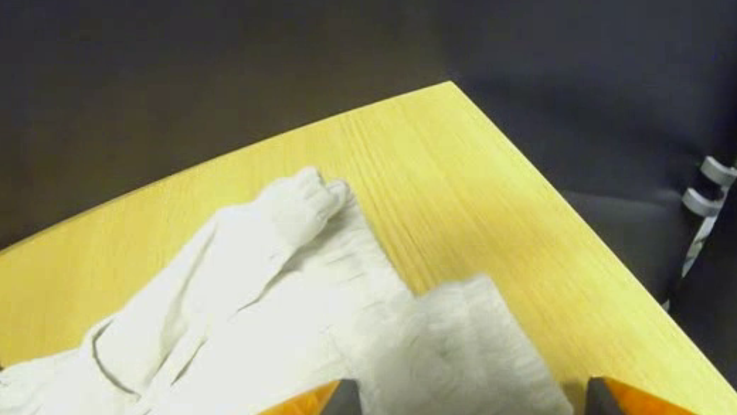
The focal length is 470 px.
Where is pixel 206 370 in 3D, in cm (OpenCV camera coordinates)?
(-7.1, 7.5, 17.0)

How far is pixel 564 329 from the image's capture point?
0.159 meters

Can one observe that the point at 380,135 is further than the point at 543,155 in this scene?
No

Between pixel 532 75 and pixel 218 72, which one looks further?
pixel 532 75

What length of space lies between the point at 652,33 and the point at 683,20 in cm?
2.6

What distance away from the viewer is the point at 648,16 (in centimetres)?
23.0

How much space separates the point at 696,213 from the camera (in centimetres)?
33.6

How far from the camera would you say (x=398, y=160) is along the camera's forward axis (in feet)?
0.842

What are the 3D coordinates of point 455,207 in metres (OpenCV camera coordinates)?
(0.043, 0.000, 0.221)

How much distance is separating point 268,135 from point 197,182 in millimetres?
59

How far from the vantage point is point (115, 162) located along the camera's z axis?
269 mm

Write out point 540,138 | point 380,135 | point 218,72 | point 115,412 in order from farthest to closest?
point 540,138 → point 380,135 → point 218,72 → point 115,412

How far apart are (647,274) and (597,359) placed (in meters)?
0.325

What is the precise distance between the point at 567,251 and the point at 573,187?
0.204m

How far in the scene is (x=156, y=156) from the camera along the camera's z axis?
0.279 meters

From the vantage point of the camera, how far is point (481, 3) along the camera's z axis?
0.245 m

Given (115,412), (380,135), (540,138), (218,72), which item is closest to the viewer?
(115,412)

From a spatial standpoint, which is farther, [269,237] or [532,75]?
[532,75]

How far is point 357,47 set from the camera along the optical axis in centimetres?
25.6

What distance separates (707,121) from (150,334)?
39.7 centimetres

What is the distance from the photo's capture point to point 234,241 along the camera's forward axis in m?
0.193

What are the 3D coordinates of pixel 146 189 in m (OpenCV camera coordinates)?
(-0.160, -0.014, 0.298)

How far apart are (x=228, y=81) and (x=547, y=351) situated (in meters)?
0.229
